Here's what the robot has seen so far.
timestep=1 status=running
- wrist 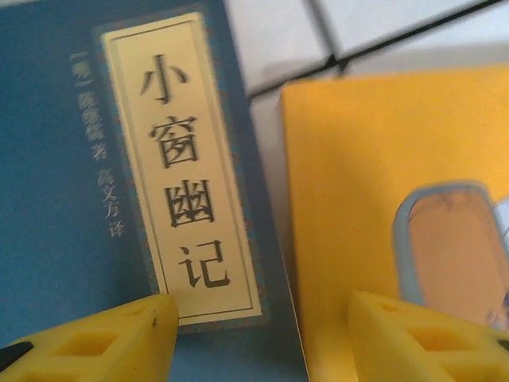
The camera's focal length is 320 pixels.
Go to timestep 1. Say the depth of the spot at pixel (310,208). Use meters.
about 0.100 metres
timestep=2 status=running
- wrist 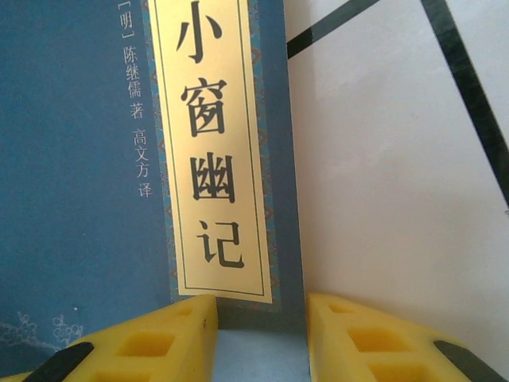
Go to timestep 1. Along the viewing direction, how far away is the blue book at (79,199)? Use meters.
about 0.097 metres
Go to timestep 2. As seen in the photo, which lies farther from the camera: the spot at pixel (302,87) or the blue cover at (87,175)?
the blue cover at (87,175)
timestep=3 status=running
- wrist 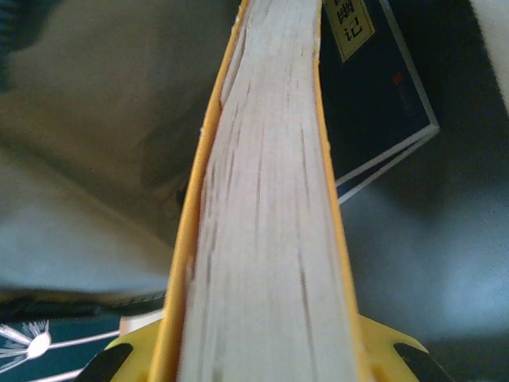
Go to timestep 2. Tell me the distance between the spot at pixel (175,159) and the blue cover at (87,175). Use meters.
about 0.037 metres
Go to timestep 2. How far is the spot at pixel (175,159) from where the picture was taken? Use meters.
about 0.090 metres
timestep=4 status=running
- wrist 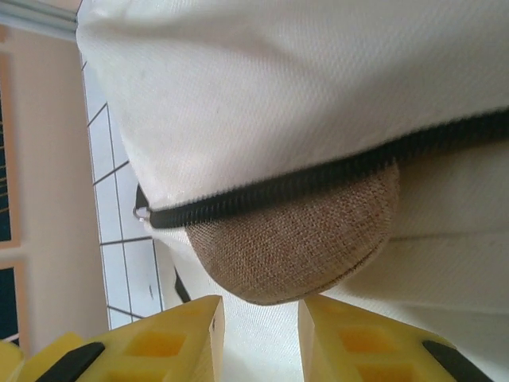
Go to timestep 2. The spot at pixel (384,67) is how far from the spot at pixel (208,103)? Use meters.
about 0.044 metres
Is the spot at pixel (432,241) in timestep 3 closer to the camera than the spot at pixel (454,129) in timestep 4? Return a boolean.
false
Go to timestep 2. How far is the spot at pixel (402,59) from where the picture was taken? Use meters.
about 0.071 metres
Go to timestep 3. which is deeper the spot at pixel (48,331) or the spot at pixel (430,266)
the spot at pixel (48,331)
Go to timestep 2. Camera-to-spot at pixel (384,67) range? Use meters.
about 0.073 metres
